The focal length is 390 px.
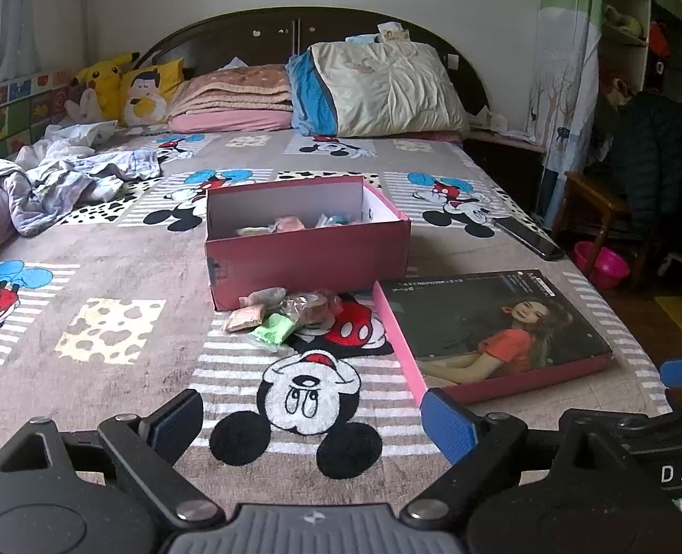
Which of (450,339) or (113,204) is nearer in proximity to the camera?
(450,339)

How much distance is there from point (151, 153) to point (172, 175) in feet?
0.646

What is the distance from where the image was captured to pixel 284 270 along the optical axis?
50.2cm

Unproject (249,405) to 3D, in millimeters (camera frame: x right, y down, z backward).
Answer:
(-92, 131, -378)

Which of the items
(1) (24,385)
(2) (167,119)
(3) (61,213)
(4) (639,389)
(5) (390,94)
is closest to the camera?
(1) (24,385)

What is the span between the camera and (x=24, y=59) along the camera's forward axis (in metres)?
1.080

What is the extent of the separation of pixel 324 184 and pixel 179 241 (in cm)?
27.8

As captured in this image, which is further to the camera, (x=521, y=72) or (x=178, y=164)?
(x=521, y=72)

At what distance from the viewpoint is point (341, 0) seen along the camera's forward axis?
161.8cm

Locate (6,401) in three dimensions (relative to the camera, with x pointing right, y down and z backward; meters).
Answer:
(-0.405, 0.147, -0.332)

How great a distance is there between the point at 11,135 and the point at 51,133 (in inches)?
9.67

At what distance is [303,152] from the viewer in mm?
1164

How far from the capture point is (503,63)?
1764mm

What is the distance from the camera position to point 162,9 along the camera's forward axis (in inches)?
61.71

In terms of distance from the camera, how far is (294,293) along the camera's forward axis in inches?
19.49

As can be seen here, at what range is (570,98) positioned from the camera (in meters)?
1.500

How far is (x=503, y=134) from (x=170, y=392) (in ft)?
6.211

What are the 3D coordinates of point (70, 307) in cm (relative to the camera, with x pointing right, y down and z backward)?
(-40.3, 4.1, -48.8)

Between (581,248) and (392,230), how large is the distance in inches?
61.84

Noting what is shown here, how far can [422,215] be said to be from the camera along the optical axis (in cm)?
79.5

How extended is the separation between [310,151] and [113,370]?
943 mm

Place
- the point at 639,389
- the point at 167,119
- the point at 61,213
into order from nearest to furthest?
the point at 639,389
the point at 61,213
the point at 167,119

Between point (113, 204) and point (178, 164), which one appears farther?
point (178, 164)
